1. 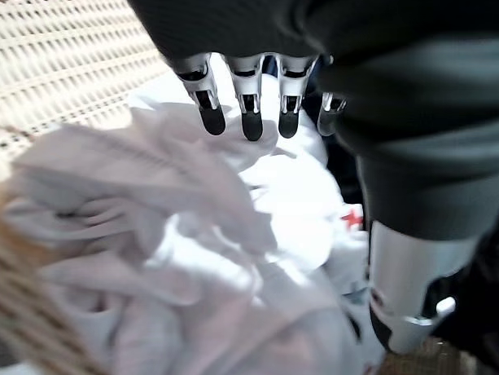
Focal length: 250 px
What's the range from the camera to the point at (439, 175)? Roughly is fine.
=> 6 cm
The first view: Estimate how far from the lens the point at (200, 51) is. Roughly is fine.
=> 9 cm
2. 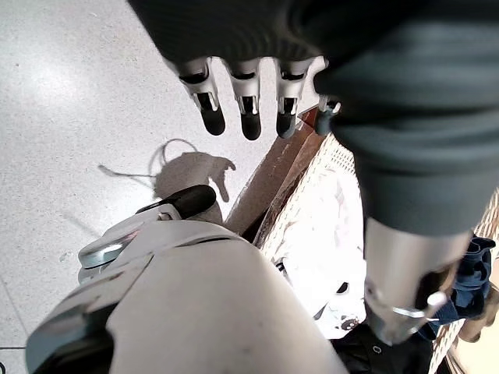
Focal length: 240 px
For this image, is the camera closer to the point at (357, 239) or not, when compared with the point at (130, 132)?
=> yes
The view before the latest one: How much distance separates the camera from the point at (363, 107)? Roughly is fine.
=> 6 cm
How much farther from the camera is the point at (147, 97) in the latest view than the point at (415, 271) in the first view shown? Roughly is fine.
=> 48 cm
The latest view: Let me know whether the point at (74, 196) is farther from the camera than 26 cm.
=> yes
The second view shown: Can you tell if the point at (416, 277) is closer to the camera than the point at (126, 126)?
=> yes
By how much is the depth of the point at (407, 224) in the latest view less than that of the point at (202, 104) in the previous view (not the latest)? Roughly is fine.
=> 8 cm
